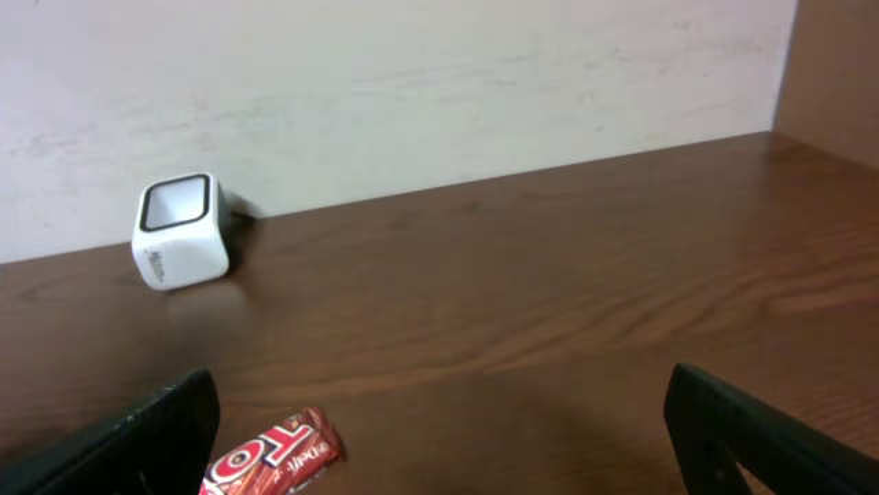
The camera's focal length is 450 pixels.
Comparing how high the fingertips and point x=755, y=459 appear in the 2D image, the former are higher.
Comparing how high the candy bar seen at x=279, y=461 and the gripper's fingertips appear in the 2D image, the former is lower.
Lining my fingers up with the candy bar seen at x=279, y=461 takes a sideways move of 8.9 centimetres to the left.
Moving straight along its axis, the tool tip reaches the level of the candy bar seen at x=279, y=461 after 10.6 centimetres.
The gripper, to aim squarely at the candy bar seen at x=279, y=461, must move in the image down.
